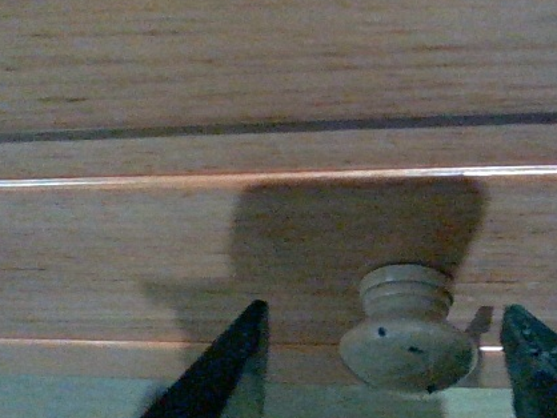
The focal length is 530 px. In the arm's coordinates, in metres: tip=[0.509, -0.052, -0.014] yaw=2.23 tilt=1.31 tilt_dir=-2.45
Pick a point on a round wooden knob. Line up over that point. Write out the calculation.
Round wooden knob: pixel (409, 334)
Going straight down, the gripper lands at: (381, 323)
Offset right in the picture ~ 0.004 m
Offset up in the picture ~ -0.007 m
Picture right, in the arm's axes = (cos(yaw), sin(yaw)) = (cos(2.23), sin(2.23)) = (-0.612, 0.790)
Picture up, in the arm's axes = (-sin(yaw), cos(yaw)) = (-0.790, -0.612)
Move = offset right * picture right + offset up * picture up = 0.004 * (-0.612, 0.790) + (-0.007) * (-0.790, -0.612) = (0.003, 0.007) m
Goal = tip + move = (0.509, -0.052) + (0.003, 0.007) = (0.512, -0.045) m
Distance to move = sqrt(0.003**2 + 0.007**2) = 0.008 m
Already lined up (within 0.02 m)? 0.008 < 0.02, so yes
